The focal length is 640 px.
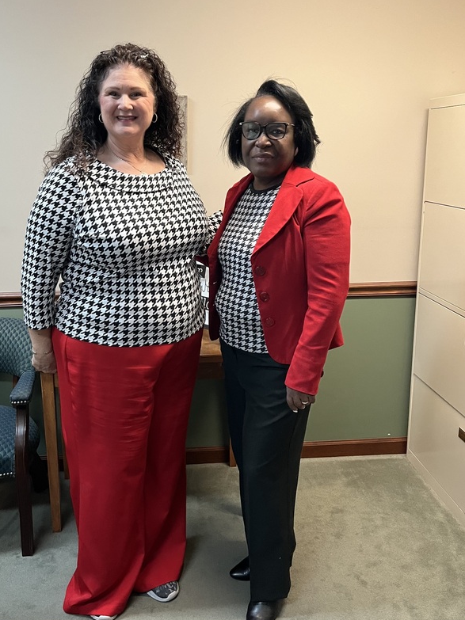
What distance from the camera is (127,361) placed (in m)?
1.79

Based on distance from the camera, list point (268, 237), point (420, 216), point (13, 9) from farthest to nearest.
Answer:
point (420, 216) > point (13, 9) > point (268, 237)

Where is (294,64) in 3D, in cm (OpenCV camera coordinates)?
(25, -100, 255)

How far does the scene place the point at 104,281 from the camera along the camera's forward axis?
175 cm

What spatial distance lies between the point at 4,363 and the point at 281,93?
1.53 m

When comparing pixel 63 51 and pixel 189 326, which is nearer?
pixel 189 326

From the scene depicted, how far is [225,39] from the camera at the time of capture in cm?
249

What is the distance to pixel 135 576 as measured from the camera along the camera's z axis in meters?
2.03

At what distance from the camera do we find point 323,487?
8.95ft

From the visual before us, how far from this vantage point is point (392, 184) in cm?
272

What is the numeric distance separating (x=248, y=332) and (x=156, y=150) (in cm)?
63

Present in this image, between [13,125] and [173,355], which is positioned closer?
[173,355]

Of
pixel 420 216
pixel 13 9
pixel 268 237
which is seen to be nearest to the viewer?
pixel 268 237

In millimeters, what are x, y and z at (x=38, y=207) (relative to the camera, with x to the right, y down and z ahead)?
(-524, -278, 1696)

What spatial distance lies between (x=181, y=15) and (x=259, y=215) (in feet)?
3.79

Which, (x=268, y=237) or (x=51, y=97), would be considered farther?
(x=51, y=97)

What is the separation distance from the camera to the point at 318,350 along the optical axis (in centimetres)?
169

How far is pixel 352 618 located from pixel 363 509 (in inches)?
24.3

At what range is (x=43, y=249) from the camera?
172 centimetres

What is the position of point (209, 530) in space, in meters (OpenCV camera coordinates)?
(-0.09, 0.83, 2.44)

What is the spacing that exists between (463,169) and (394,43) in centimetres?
63

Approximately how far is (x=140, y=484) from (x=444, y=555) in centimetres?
113

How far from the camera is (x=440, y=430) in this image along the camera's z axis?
8.74ft
